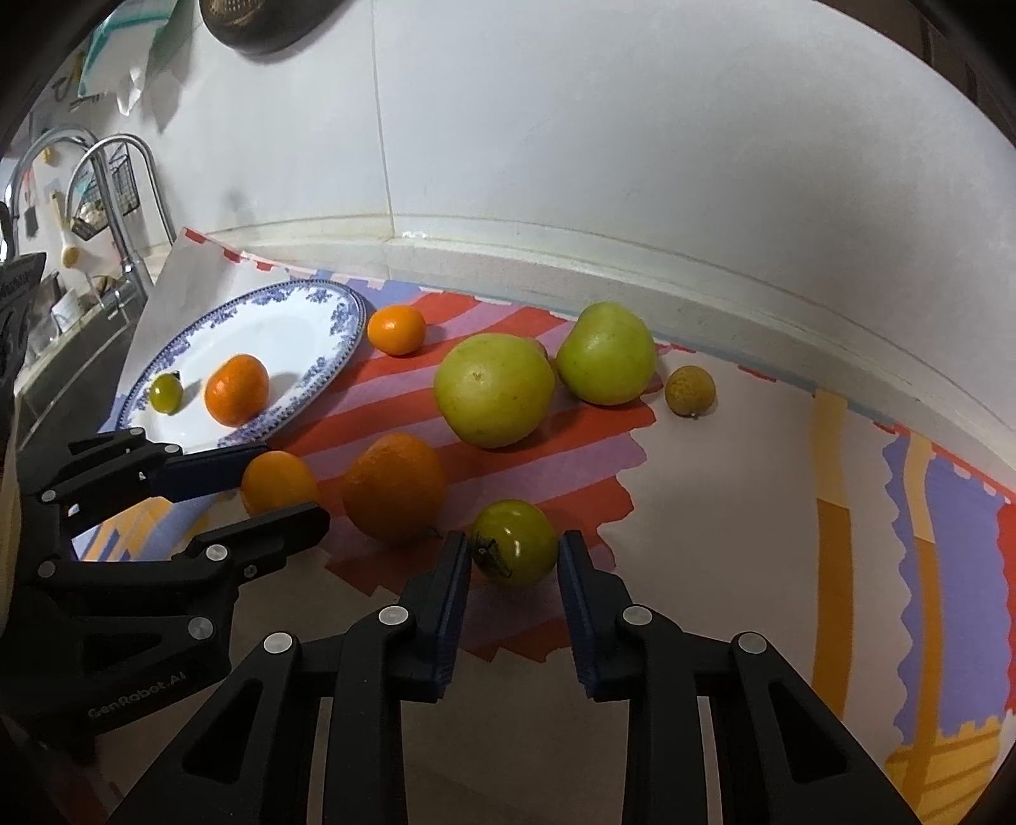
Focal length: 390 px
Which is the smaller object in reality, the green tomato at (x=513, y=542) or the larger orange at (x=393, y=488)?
the green tomato
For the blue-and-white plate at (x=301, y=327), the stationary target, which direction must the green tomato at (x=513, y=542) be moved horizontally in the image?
left
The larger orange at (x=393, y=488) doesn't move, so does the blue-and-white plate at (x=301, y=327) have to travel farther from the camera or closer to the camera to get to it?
closer
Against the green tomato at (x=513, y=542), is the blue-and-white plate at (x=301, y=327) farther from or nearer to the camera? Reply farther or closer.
farther
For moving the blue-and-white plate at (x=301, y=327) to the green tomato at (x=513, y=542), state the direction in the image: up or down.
down
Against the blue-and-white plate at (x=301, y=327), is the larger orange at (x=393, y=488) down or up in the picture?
down
